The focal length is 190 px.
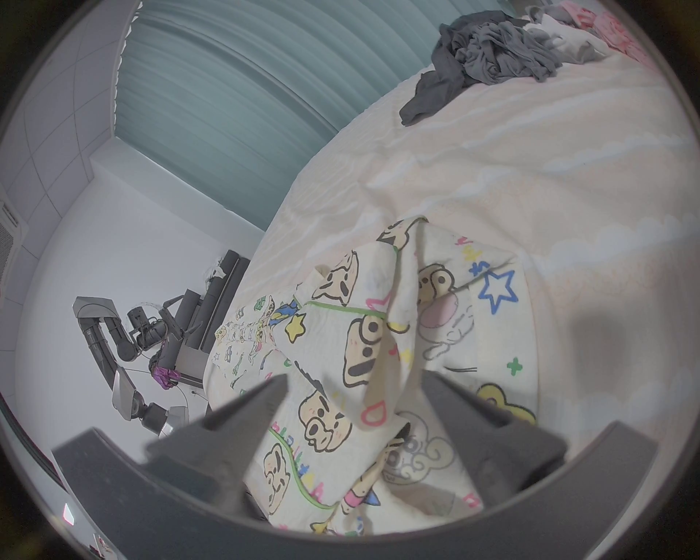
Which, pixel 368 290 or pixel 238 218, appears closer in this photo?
pixel 368 290

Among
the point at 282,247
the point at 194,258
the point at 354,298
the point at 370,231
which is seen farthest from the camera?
the point at 194,258

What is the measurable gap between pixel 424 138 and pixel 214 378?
71.0cm

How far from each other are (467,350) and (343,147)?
718mm

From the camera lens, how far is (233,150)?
1.40 metres

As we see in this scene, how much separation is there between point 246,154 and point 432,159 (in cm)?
196.1

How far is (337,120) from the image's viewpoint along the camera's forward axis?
1141 mm

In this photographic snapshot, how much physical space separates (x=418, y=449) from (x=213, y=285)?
2355 millimetres

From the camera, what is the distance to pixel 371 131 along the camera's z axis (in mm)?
445

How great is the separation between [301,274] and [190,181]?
254.1 centimetres

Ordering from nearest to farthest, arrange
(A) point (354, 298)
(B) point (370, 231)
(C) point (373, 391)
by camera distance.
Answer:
1. (C) point (373, 391)
2. (A) point (354, 298)
3. (B) point (370, 231)

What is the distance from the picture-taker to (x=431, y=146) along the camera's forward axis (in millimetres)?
187

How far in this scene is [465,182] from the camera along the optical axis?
13.4cm

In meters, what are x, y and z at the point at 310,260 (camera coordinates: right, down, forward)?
(-0.058, -0.029, 0.278)

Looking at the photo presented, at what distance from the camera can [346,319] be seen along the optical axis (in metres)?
0.11

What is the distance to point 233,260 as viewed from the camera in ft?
6.75

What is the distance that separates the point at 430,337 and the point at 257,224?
267.0 cm

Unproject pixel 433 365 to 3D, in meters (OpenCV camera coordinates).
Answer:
(0.049, 0.050, 0.098)

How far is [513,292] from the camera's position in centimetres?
8.2

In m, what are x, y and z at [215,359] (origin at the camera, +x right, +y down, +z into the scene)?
(-0.361, 0.214, 0.420)

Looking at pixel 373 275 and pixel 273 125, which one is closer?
pixel 373 275

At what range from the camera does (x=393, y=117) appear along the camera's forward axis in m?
0.39

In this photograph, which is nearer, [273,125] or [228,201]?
[273,125]
